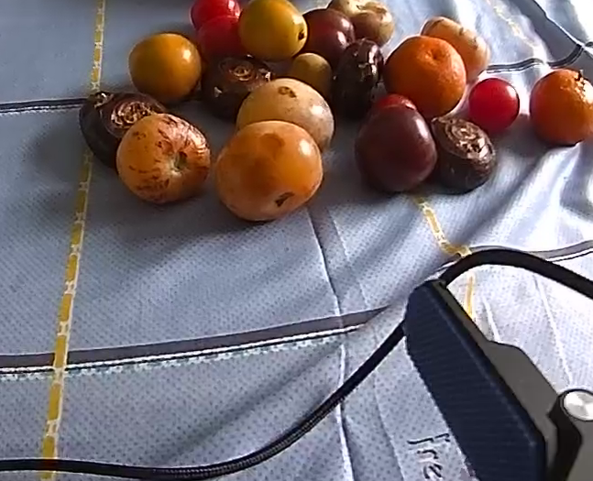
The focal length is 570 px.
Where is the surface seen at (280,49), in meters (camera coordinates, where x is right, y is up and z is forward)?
(-0.007, 0.101, 0.289)

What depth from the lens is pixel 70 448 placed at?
0.529ft

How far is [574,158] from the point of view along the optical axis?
11.97 inches

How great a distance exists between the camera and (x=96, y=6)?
349mm

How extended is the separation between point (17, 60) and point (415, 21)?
0.279 metres

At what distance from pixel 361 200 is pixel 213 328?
98 mm

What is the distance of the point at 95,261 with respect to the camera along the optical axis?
0.218 m

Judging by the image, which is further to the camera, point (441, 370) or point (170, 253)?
point (170, 253)

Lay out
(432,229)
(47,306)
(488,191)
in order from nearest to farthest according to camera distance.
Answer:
1. (47,306)
2. (432,229)
3. (488,191)

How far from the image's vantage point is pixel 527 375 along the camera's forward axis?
85 mm

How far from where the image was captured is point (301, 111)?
25.3cm

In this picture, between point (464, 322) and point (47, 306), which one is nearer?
point (464, 322)

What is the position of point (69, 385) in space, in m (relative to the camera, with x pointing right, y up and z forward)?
(-0.074, -0.051, 0.176)

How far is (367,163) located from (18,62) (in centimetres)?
21.9

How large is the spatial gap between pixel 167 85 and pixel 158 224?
0.276ft

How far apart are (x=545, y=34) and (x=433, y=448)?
1.145ft

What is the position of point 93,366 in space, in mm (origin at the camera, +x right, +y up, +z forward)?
(-67, -46, 183)

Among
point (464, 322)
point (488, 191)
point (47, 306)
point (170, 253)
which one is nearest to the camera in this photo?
point (464, 322)

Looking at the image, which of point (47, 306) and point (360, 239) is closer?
point (47, 306)

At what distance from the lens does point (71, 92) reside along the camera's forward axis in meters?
0.290

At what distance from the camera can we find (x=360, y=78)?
282 millimetres

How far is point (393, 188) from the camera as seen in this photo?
0.259 meters

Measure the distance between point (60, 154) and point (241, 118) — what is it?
92 mm
